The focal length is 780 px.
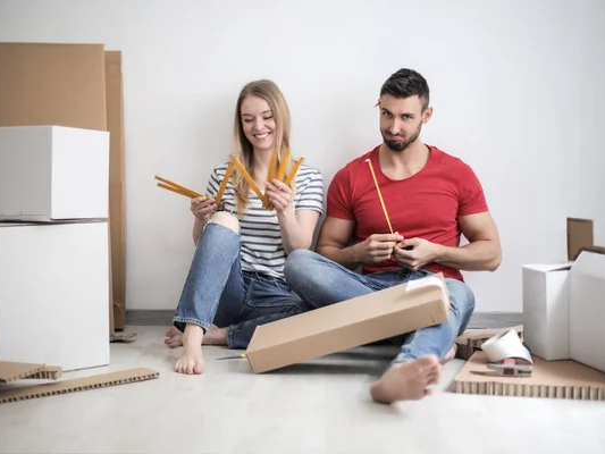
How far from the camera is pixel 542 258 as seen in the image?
274 centimetres

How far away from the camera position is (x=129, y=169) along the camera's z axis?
9.16 ft

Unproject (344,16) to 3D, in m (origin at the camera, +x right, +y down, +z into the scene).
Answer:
(0.15, -0.73, 2.70)

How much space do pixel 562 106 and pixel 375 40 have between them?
0.69 metres

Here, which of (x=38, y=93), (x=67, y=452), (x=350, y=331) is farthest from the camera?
(x=38, y=93)

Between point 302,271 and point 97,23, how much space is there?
1224 millimetres

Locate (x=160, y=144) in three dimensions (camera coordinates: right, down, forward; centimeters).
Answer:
(-51, -30, 278)

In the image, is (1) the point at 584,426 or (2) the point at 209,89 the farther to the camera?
(2) the point at 209,89

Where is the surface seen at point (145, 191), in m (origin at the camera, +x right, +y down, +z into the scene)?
(-0.57, -0.13, 2.80)

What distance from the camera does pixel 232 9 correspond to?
272cm

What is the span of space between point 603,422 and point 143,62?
191 cm

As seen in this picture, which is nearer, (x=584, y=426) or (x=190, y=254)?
(x=584, y=426)

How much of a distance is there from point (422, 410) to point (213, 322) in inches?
39.1

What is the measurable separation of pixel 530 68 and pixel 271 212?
3.36ft

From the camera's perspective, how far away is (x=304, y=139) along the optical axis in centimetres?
274

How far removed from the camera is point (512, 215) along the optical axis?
272 centimetres

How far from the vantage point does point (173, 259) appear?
2.82 m

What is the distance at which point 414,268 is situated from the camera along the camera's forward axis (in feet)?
7.56

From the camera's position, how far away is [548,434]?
1.59 metres

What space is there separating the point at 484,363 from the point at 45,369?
1117 millimetres

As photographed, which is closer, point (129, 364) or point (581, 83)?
point (129, 364)

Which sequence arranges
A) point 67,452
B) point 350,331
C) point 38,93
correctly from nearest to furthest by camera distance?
point 67,452 → point 350,331 → point 38,93

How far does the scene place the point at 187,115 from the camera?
2.77 m
